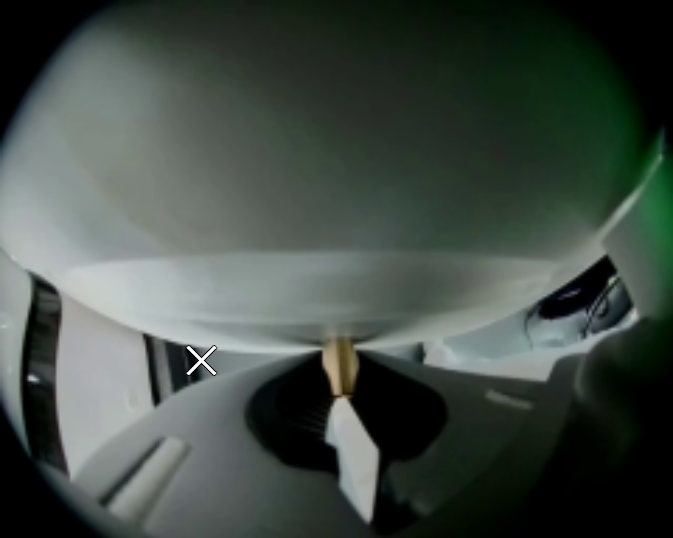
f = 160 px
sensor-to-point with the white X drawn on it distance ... 22.8 in
